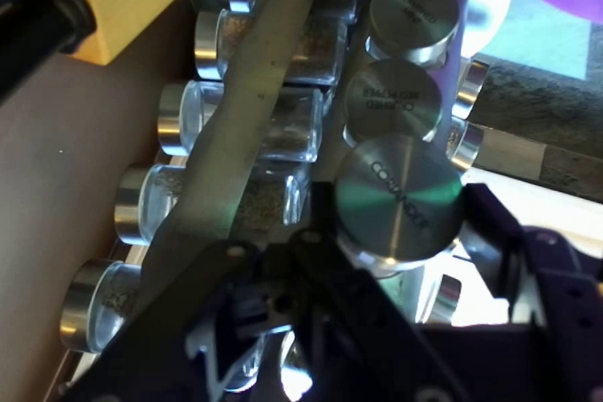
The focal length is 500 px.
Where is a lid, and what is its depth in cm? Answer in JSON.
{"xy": [393, 103], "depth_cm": 17.6}
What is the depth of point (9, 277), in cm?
35.1
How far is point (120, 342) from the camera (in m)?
0.089
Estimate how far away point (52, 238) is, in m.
0.388
